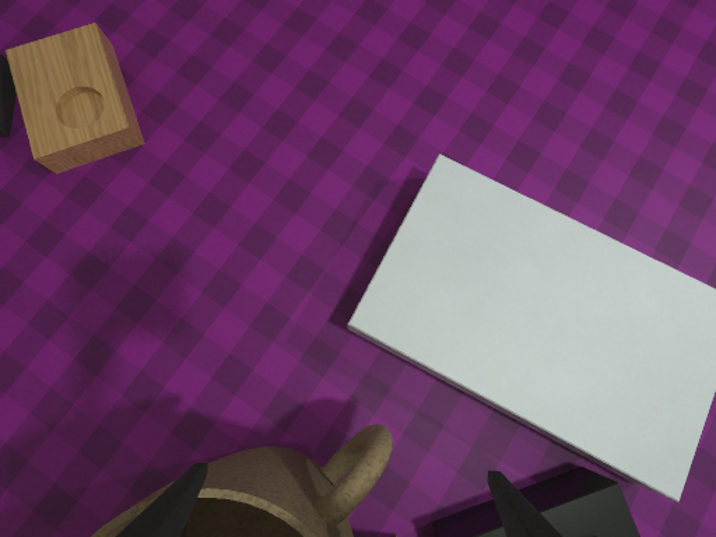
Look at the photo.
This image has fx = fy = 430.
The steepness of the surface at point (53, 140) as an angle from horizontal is 0 deg.
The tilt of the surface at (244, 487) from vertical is 1 deg.
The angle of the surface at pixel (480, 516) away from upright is 0 deg.
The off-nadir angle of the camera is 13 deg.
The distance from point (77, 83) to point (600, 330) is 33cm.
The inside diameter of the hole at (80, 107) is 3cm.
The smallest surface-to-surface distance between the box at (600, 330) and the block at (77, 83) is 17cm.
